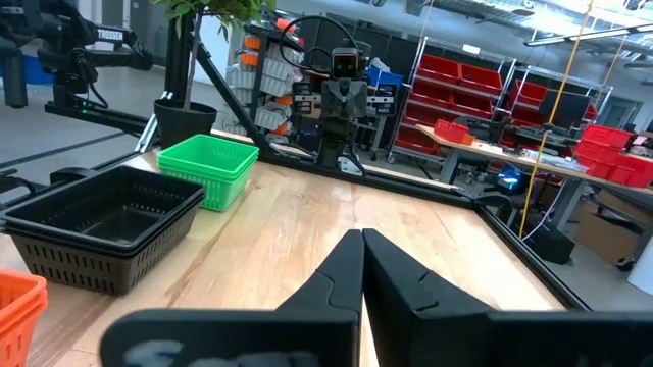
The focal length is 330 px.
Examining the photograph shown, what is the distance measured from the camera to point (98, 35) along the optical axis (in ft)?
2.441

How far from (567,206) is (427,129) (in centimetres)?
135.9

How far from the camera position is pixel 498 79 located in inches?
143.26

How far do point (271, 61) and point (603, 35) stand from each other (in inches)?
147.23

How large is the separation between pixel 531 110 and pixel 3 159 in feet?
14.876

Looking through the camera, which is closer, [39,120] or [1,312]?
[1,312]

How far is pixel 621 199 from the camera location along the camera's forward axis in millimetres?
2945

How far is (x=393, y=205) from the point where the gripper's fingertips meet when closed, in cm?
58.0

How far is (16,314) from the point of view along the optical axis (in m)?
0.185

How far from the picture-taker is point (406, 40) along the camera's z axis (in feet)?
12.169

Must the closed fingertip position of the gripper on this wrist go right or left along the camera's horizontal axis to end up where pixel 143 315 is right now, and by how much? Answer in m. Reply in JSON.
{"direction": "left", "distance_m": 0.030}

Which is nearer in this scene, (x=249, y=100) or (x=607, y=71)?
(x=249, y=100)

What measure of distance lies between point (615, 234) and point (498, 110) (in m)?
1.562

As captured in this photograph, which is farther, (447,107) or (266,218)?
(447,107)

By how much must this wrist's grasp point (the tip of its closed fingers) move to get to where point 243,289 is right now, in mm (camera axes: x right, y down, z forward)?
(-99, 89, 237)

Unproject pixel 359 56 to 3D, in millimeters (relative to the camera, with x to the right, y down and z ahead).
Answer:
(55, -224, 570)

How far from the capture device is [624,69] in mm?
3785

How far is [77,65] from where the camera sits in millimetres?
697

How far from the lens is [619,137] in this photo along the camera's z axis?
2.316m

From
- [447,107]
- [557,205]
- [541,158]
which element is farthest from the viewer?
[447,107]

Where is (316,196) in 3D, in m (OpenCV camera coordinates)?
(-0.020, 0.019, 0.630)

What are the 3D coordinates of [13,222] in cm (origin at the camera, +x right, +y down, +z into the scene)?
(-25.3, 2.9, 26.4)

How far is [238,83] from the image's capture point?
2516 mm

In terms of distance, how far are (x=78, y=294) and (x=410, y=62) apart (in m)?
3.928

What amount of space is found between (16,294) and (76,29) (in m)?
0.695

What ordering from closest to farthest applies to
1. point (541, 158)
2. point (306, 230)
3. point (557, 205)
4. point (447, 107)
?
point (306, 230)
point (541, 158)
point (557, 205)
point (447, 107)

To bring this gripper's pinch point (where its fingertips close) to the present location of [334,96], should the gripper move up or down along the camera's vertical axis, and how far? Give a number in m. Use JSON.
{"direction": "up", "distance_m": 0.166}
